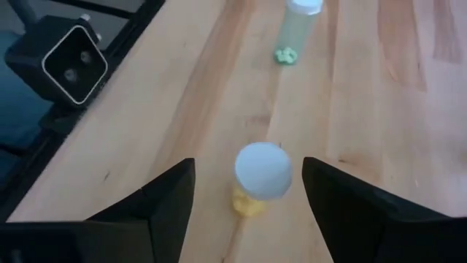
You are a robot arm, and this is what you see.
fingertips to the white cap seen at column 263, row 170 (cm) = 0.8
